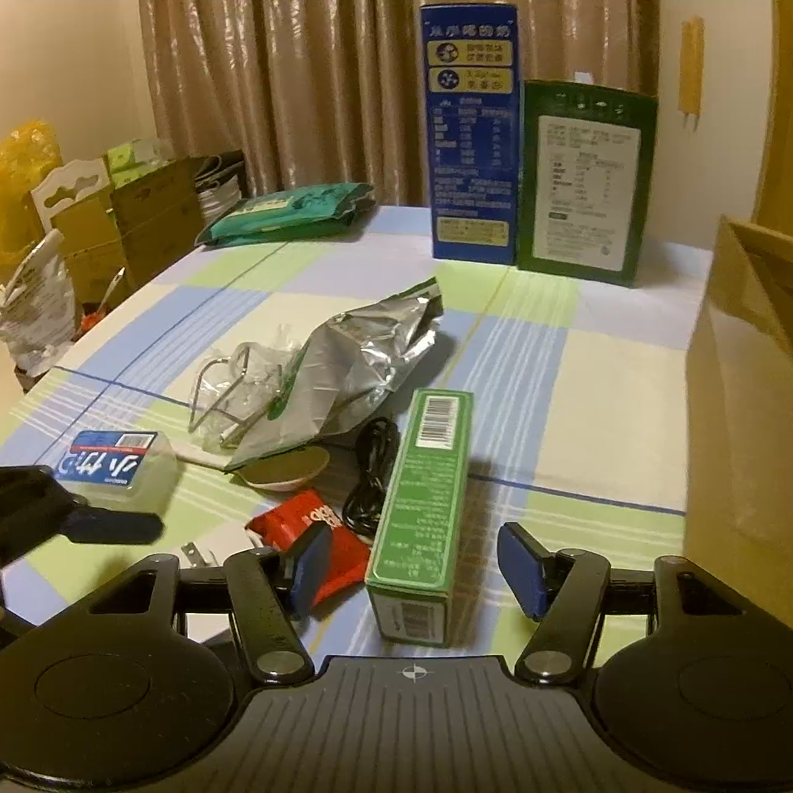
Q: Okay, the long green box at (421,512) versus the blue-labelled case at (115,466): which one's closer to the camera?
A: The long green box
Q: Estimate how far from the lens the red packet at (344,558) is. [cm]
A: 21.0 centimeters
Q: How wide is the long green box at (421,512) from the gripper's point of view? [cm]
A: 3.0 centimeters
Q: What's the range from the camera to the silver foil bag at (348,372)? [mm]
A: 262 millimeters
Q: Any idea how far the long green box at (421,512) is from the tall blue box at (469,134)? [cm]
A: 36.2 centimeters
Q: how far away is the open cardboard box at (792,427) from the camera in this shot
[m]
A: 0.104 meters
